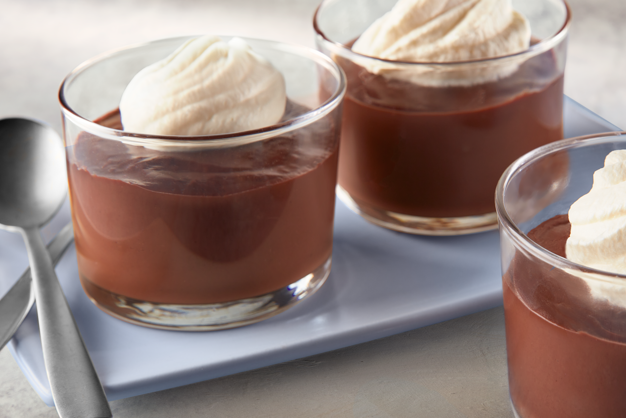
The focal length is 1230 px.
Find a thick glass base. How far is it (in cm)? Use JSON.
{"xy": [207, 310], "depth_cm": 37.8}
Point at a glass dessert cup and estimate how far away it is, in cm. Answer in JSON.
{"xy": [202, 198], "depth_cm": 35.6}
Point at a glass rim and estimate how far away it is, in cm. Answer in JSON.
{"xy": [607, 275], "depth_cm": 29.6}
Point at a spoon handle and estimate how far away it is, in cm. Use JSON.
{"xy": [65, 346], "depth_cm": 36.1}
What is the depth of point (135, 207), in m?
0.359
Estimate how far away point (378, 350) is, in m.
0.388
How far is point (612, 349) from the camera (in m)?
0.305
